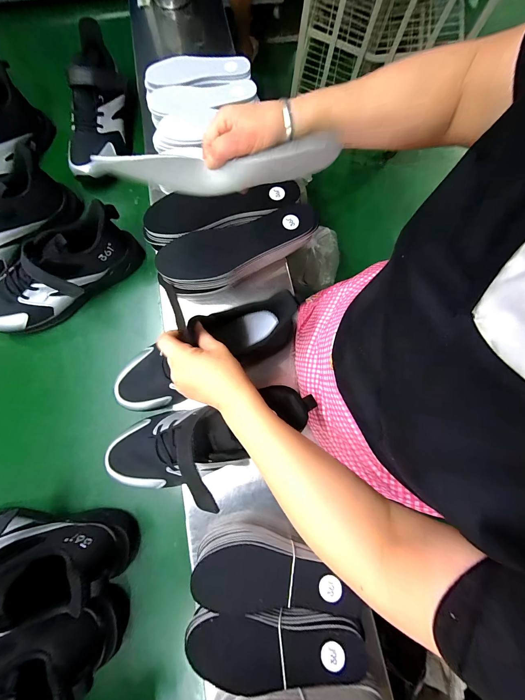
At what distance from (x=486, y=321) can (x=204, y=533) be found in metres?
0.43

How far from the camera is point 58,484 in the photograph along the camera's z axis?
1.409 ft

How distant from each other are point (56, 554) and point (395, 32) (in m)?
1.90

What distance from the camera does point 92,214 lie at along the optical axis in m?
0.40

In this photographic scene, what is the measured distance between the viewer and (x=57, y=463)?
43.7cm

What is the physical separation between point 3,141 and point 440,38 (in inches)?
64.42

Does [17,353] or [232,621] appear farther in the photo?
[17,353]

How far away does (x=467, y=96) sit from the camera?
0.25 meters

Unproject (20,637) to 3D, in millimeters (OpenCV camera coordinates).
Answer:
(-294, 342, 340)

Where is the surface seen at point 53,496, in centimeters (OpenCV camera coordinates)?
(-32.9, 22.5, 42.6)

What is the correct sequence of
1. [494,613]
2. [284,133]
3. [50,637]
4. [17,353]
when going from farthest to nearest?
[17,353] → [50,637] → [284,133] → [494,613]

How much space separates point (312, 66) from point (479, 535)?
1.74 meters

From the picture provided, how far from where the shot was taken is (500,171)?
172mm

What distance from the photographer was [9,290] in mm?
415

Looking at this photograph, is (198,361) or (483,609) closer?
(483,609)

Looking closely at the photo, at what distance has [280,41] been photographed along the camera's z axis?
5.180 feet

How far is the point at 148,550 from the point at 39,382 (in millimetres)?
331

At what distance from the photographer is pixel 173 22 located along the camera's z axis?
62.0 centimetres

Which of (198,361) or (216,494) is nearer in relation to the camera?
(198,361)

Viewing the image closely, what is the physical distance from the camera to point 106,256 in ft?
1.43

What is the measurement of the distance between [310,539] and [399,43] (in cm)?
173.7

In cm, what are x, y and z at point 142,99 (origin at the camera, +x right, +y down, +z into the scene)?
(-26.6, -55.1, 53.8)

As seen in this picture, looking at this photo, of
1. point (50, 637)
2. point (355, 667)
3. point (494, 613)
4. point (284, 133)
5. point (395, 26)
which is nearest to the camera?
point (494, 613)
